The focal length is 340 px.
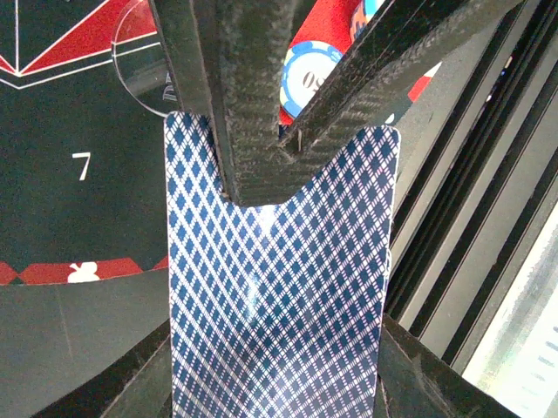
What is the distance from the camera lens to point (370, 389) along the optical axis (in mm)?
82

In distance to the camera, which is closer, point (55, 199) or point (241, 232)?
point (241, 232)

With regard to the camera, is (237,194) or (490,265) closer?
(237,194)

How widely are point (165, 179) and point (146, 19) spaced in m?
0.076

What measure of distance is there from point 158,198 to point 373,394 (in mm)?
133

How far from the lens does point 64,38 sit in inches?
6.24

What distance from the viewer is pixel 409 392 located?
0.200 feet

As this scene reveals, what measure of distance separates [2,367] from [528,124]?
0.322 m

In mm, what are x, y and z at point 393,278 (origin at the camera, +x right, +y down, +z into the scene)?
(69, 41, 208)

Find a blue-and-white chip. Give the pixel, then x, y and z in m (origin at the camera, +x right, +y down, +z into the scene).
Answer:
(309, 78), at (0.015, -0.065, 0.167)

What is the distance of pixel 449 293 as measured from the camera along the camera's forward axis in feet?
0.683

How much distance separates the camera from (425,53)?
2.32 inches

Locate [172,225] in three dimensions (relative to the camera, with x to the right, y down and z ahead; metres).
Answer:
(-0.023, 0.003, 0.073)

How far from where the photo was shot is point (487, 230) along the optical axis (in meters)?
0.209

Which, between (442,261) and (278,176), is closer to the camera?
(278,176)

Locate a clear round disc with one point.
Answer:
(139, 61)

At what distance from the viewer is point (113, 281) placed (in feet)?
0.569

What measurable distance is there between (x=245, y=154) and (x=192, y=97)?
0.123 feet

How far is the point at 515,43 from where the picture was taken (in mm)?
200
